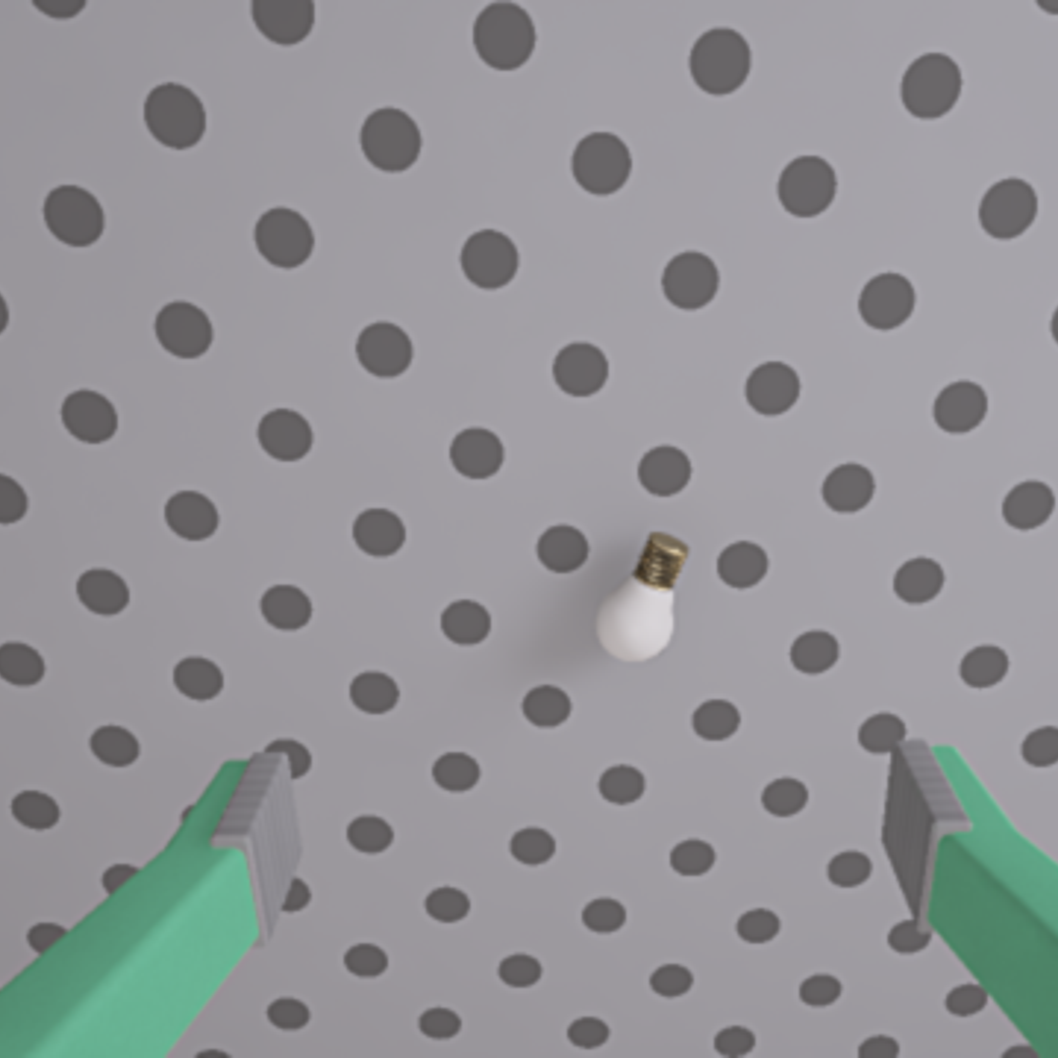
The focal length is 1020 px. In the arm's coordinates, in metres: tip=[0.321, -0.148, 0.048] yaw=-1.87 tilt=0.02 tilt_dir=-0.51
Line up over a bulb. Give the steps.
Bulb: pixel (642, 601)
Spot straight below the gripper: (584, 520)
Error right in the picture: about 0.014 m
Error up in the picture: about -0.016 m
Picture right, in the arm's axes = (cos(yaw), sin(yaw)) = (cos(-1.87), sin(-1.87)) = (-0.295, -0.956)
Picture up, in the arm's axes = (-sin(yaw), cos(yaw)) = (0.956, -0.295)
Move = error right * picture right + error up * picture up = 0.014 * (-0.295, -0.956) + (-0.016) * (0.956, -0.295) = (-0.019, -0.009) m
Target = tip + move = (0.321, -0.148) + (-0.019, -0.009) = (0.302, -0.157) m
Length of the move = sqrt((-0.019)^2 + (-0.009)^2) = 0.021 m
Lined up already (within 0.02 m)? 0.021 >= 0.02, so no
